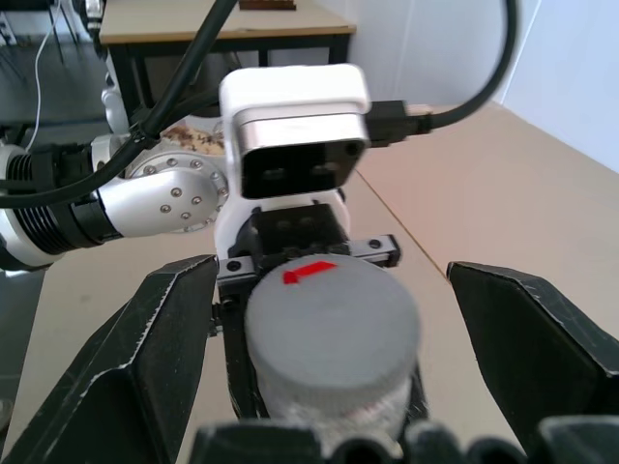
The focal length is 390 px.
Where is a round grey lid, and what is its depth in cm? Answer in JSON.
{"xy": [334, 335], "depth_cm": 10.2}
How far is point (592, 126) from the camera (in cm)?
62.3
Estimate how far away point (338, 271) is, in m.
0.121
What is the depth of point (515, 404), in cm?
7.6
